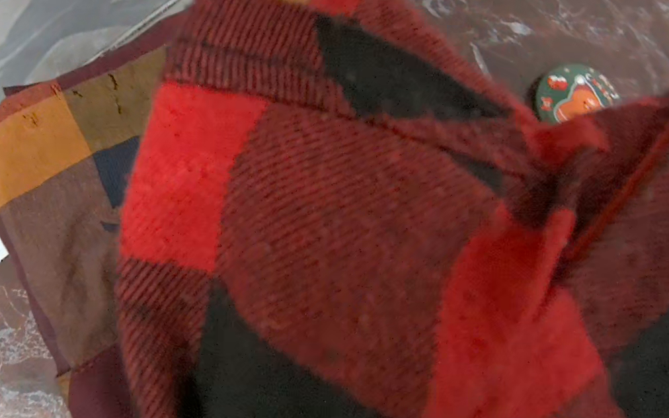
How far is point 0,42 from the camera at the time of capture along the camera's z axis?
192 mm

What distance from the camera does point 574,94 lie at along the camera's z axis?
0.30m

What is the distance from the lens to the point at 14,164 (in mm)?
178

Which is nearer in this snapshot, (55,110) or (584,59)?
(55,110)

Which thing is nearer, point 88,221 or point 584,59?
point 88,221

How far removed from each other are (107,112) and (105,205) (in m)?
0.04

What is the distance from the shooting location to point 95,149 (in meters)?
0.19

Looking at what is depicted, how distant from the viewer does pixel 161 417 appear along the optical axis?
0.203 feet

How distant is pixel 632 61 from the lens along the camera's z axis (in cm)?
32.5

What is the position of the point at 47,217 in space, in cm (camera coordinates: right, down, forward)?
(-12.8, 0.5, 17.6)

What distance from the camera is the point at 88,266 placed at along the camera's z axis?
177 millimetres

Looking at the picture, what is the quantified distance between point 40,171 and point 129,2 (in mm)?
132

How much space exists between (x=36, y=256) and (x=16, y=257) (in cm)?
1.3

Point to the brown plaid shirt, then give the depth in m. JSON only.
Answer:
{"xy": [53, 182], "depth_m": 0.181}

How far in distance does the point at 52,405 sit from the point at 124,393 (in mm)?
51

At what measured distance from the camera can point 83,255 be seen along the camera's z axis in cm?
17.7

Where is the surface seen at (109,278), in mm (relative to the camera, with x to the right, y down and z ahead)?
(-97, 29, 179)
